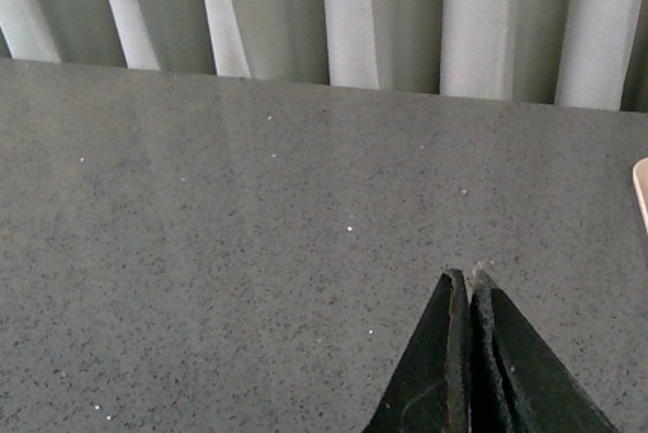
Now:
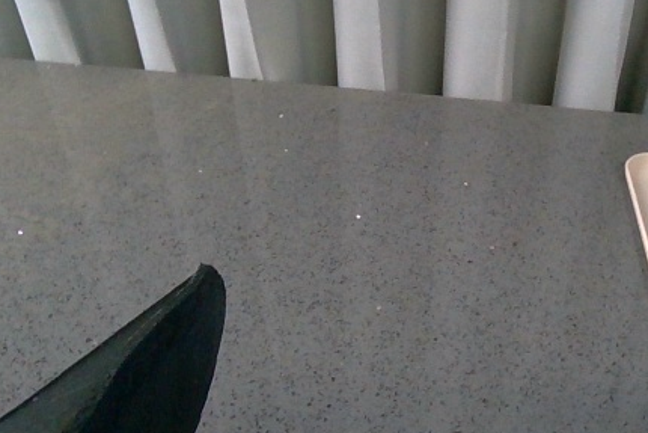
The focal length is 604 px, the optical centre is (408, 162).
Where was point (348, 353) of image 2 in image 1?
[337, 384]
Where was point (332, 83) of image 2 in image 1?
[323, 81]
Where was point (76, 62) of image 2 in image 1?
[55, 60]
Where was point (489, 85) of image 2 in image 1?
[488, 82]
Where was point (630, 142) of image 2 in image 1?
[637, 144]
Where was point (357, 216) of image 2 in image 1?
[349, 228]
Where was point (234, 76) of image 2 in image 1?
[220, 74]
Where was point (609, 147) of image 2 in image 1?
[615, 149]
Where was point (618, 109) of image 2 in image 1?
[624, 107]
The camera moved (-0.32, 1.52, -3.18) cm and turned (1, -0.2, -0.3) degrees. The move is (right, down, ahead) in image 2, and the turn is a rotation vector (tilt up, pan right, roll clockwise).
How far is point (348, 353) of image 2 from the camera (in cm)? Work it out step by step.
Same point in image 1: (337, 384)
Lens distortion: small
Without the rotation = (337, 384) rotated by (-1, 0.2, 0.3) degrees = (337, 396)
Shift in y = 396 - 353 = 43 px
Pixels from centre = 396 - 162 = 234 px
Depth = (focal length · move down - pixels from centre · move ahead) / shift = (604 · 1.52 - 234 · (-3.18)) / 43 = (918.08 - (-744.12)) / 43 = 1662.2 / 43 = 38.7 cm
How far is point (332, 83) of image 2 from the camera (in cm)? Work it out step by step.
Same point in image 1: (323, 81)
Lens distortion: small
Without the rotation = (323, 81) rotated by (-1, 0.2, 0.3) degrees = (326, 91)
Shift in y = 91 - 83 = 8 px, too small to triangulate
Depth ≈ 76.1 cm
